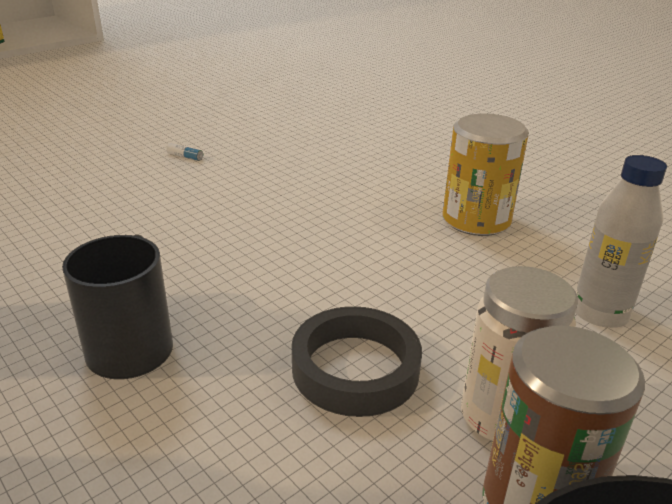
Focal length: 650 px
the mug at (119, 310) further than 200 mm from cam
yep
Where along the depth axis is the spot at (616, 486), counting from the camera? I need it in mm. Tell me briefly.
About 317 mm.
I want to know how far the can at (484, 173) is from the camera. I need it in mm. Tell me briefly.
Estimated at 648 mm.
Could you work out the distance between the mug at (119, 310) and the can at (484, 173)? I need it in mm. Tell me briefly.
That's roughly 375 mm.
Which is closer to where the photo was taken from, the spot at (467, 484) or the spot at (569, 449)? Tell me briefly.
The spot at (569, 449).
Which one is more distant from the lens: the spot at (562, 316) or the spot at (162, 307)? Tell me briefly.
Farther: the spot at (162, 307)
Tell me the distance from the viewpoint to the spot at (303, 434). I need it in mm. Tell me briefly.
455 mm.
